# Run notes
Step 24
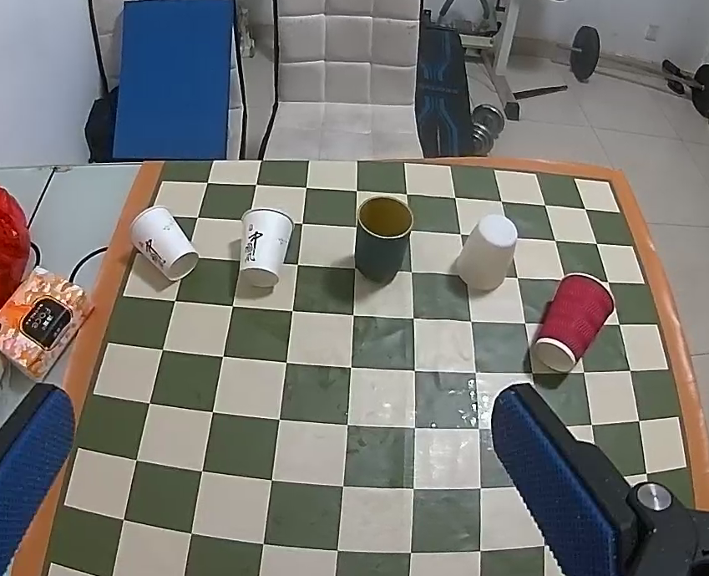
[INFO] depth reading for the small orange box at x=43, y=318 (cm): 56.9
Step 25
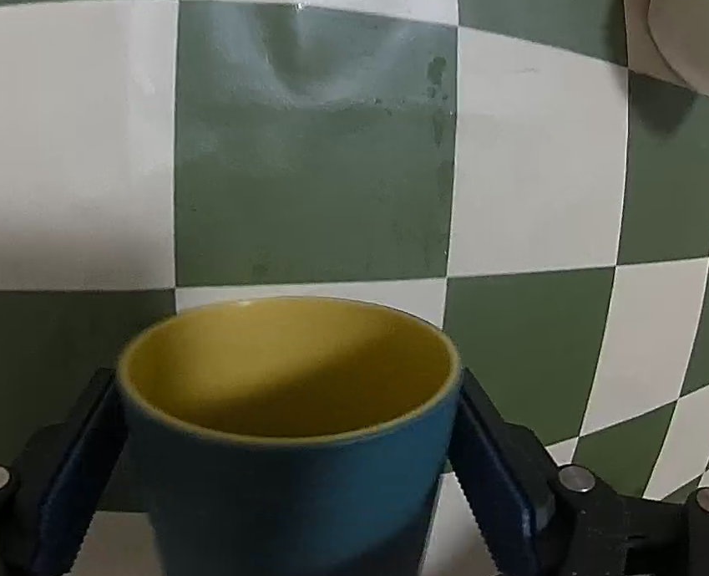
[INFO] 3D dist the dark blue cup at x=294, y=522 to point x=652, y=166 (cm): 18.2
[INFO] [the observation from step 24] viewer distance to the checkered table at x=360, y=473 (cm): 56.0
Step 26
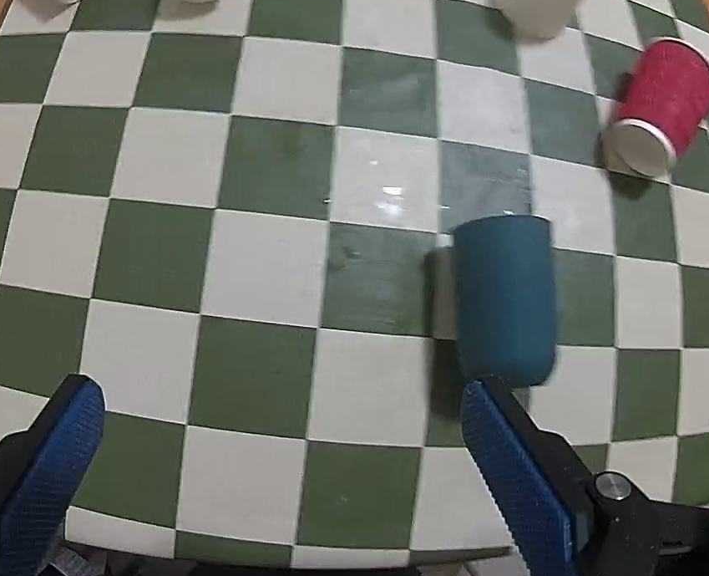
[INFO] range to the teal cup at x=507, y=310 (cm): 29.7
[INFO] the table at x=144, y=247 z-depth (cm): 33.5
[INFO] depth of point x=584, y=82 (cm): 41.7
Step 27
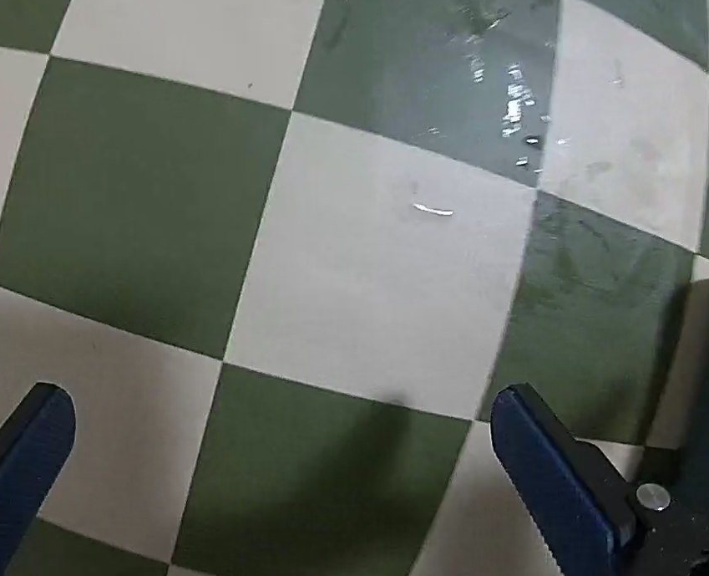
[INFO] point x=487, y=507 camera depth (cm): 16.1
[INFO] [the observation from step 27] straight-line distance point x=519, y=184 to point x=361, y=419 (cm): 8.7
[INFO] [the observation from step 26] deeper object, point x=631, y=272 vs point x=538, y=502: point x=631, y=272
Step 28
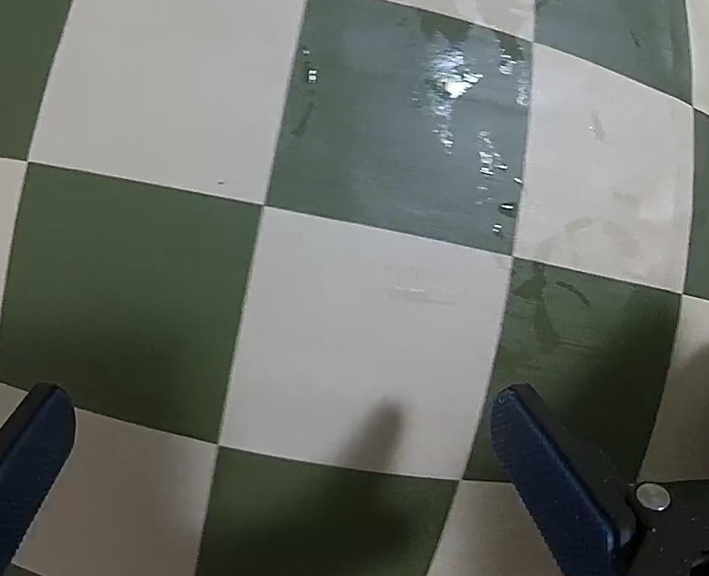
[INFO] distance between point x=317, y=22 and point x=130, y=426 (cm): 14.2
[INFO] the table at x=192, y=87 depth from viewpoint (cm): 14.4
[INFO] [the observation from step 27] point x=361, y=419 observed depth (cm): 15.1
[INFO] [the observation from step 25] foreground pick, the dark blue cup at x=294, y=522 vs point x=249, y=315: dark blue cup at x=294, y=522
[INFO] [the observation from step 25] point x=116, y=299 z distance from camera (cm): 12.1
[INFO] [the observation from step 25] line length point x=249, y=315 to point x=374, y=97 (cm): 6.6
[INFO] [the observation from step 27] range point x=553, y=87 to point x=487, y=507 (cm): 14.2
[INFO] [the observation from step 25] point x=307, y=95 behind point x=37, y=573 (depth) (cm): 6.9
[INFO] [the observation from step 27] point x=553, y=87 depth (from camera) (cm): 15.3
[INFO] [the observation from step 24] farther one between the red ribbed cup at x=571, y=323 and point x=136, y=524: red ribbed cup at x=571, y=323
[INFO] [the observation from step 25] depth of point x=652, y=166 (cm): 17.6
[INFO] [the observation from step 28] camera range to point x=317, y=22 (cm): 14.8
